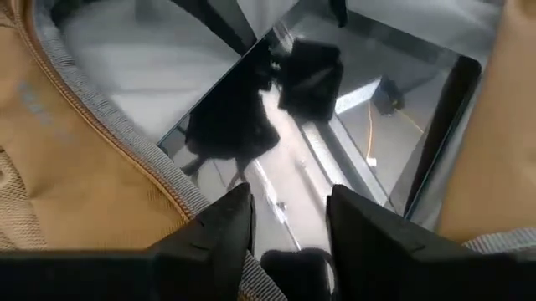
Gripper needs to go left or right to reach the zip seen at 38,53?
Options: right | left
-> left
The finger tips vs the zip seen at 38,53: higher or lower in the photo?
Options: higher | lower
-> lower
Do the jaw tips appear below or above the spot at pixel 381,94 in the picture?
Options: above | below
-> below
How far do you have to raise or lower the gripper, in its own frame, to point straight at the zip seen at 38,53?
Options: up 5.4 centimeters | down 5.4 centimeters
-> up 5.4 centimeters
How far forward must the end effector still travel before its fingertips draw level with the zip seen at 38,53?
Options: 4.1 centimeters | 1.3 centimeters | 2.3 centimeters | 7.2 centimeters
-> 4.1 centimeters
